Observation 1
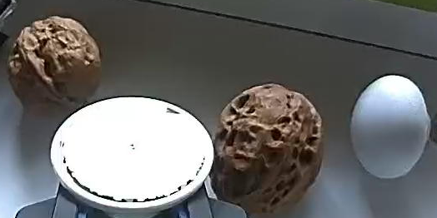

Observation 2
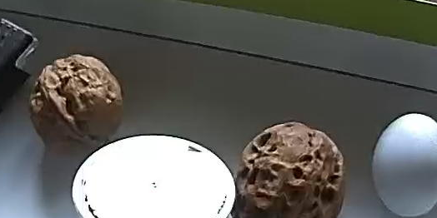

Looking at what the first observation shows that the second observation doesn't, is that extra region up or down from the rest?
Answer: down
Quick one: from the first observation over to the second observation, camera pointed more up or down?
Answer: up
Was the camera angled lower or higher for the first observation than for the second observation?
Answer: lower
